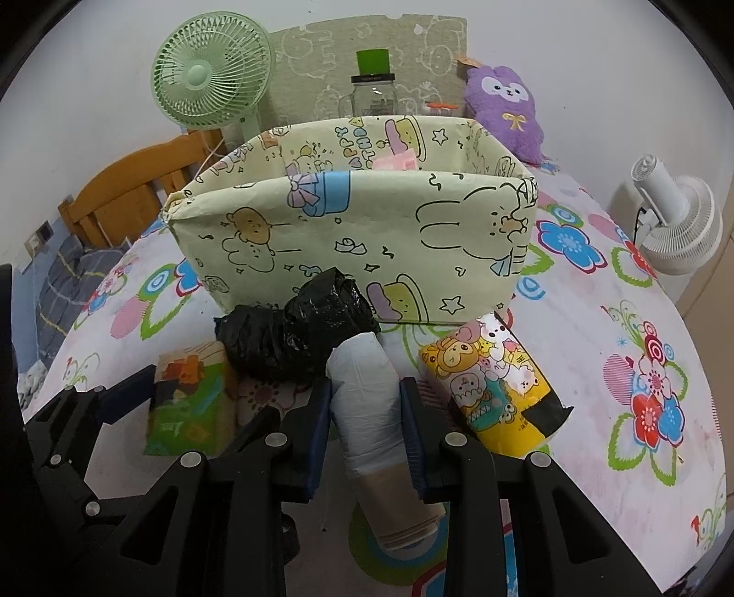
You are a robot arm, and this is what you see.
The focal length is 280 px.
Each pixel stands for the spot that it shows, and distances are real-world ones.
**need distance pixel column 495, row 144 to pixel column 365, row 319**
roughly 0.133 m

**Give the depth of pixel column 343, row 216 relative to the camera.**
It's 0.119 m away.

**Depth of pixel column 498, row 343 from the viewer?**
Roughly 0.135 m from the viewpoint.

